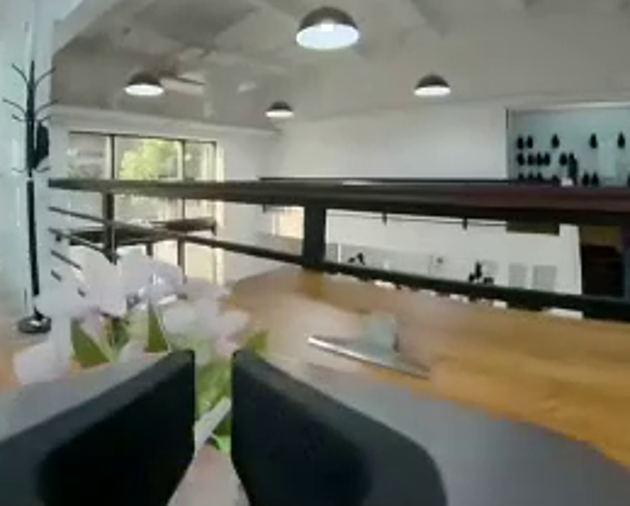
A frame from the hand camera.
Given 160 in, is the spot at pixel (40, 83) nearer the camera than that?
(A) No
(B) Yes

B

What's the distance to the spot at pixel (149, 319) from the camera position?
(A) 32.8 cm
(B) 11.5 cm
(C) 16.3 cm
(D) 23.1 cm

D

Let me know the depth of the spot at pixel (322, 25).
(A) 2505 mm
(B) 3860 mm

A

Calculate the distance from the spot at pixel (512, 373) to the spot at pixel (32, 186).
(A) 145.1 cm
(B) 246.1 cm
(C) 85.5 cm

B

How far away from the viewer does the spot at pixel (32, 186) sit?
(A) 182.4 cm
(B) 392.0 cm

A

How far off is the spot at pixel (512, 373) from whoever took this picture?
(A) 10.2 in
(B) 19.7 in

B

